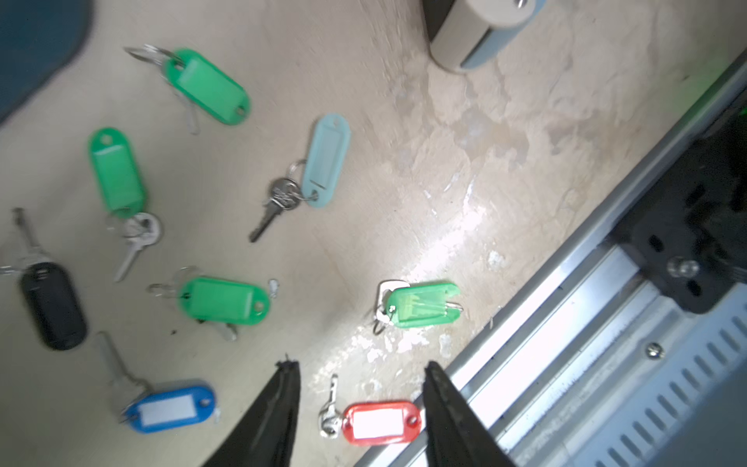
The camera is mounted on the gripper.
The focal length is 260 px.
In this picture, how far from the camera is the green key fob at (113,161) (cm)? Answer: 14.0
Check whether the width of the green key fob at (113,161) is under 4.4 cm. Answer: Yes.
